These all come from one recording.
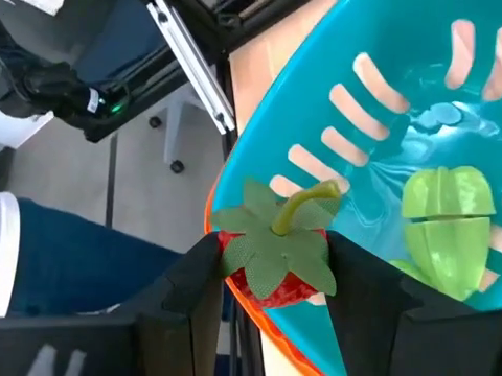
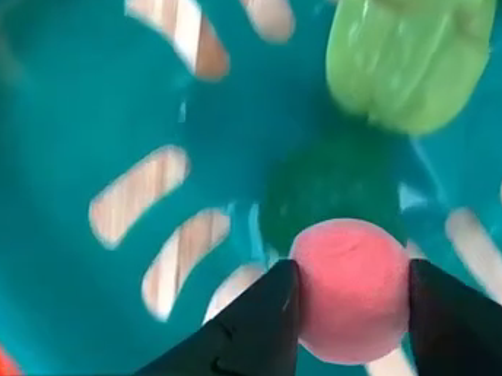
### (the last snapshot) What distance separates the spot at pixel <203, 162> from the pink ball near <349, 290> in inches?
Somewhere around 3.8 inches.

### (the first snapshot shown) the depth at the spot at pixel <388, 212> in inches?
10.0 inches.

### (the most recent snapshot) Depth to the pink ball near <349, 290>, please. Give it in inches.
Roughly 3.8 inches from the viewpoint.

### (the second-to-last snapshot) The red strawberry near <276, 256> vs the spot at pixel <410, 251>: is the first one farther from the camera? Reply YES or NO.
NO

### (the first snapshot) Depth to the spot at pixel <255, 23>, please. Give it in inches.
It's about 15.1 inches away.

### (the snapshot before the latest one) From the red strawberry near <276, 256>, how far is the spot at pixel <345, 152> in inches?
They're about 7.9 inches apart.

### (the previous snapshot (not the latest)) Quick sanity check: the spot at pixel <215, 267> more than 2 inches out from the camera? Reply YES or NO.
YES

